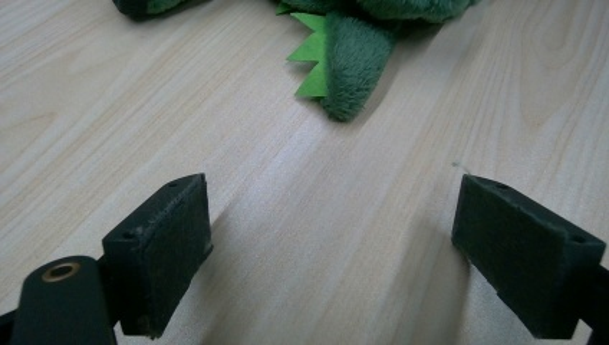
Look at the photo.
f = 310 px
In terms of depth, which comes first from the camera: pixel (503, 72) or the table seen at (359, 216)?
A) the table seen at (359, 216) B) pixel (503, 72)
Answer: A
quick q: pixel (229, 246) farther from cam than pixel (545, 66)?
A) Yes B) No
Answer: B
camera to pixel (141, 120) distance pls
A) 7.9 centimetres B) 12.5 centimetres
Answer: B
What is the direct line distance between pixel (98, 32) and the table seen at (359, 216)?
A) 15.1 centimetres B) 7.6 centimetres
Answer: A
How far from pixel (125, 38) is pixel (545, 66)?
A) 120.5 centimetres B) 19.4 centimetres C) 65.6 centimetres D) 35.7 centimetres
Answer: B
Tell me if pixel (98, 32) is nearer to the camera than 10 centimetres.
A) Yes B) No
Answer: B
